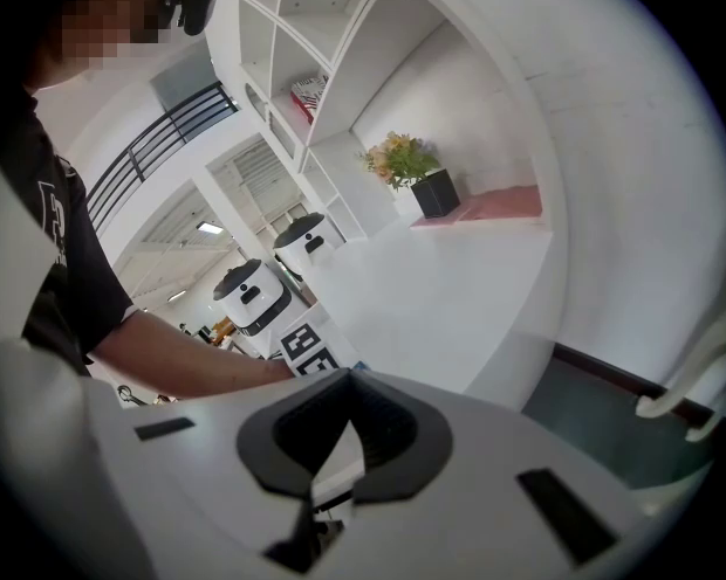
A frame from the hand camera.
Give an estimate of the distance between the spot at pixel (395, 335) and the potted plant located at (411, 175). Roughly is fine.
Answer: 0.38 m
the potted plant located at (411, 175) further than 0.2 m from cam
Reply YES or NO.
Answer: YES
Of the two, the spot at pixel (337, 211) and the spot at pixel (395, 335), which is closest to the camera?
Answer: the spot at pixel (395, 335)
